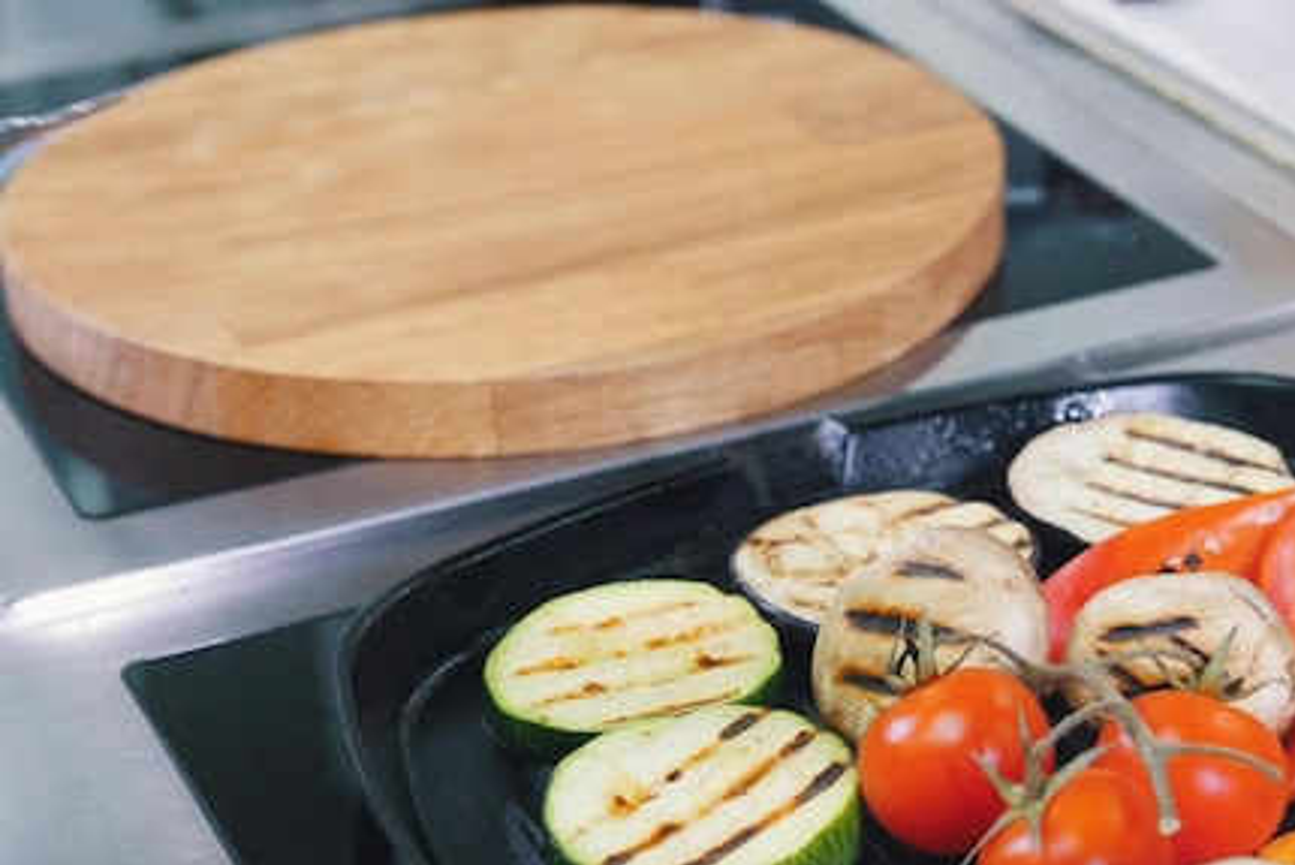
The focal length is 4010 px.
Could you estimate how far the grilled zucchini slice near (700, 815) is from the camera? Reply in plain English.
The camera is 0.769 meters from the grilled zucchini slice near (700, 815).

